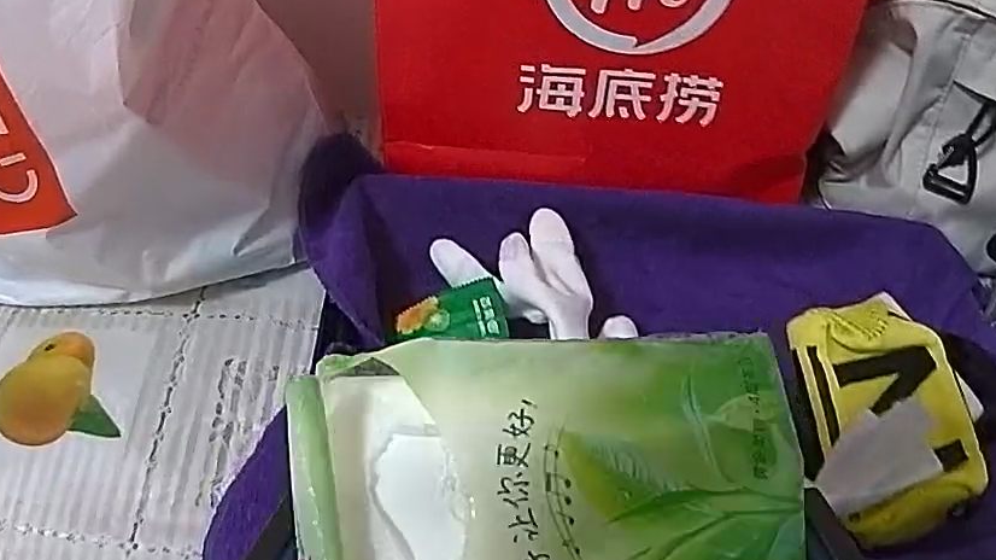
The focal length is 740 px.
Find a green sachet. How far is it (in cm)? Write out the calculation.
Location: (466, 314)
Edge pixels: (411, 309), (508, 307)
Apparent size = √((508 − 411)² + (309 − 307)²) = 97 px
True size ≈ 4.4 cm
Distance from the camera = focal length × true size ÷ apparent size = 740 × 4.4 ÷ 97 = 33.6 cm
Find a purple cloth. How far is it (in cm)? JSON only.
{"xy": [689, 241], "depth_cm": 38.1}
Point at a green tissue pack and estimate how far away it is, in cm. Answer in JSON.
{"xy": [568, 495], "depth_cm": 9.8}
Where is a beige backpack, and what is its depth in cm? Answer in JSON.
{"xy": [942, 97], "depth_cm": 36.4}
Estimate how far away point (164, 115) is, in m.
0.243
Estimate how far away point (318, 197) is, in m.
0.345
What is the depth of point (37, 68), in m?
0.201
